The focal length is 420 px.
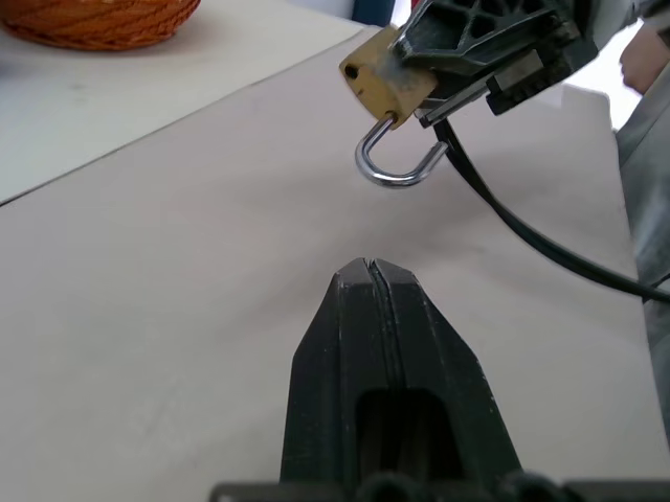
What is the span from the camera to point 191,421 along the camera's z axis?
165mm

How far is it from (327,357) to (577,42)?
14.6 centimetres

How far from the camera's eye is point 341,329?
0.067 meters

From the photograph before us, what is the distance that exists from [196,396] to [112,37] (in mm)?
410

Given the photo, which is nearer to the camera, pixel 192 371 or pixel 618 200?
pixel 192 371

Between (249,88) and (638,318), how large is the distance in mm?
374

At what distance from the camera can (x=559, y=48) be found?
0.141m

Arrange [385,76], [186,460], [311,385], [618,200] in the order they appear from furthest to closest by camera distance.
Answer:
[618,200]
[186,460]
[385,76]
[311,385]

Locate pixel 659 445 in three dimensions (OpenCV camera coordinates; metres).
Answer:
(0.149, 0.089, 0.186)

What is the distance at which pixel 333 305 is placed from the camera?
0.247 feet

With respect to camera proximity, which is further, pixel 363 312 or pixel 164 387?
pixel 164 387

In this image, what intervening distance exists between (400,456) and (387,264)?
0.038 m

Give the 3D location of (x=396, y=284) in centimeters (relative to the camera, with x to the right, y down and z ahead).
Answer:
(1.1, 0.6, 7.6)

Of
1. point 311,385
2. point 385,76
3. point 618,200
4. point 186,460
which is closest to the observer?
point 311,385

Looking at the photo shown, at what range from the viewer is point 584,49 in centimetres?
14.5

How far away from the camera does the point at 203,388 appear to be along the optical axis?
17.6 cm

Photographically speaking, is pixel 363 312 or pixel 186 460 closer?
pixel 363 312

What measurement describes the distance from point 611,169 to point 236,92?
1.244ft

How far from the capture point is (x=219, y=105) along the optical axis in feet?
1.232

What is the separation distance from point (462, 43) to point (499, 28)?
1.3 centimetres

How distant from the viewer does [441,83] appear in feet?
0.458

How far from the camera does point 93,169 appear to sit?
11.05 inches

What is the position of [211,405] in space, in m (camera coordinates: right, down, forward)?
(-0.051, 0.064, 0.171)
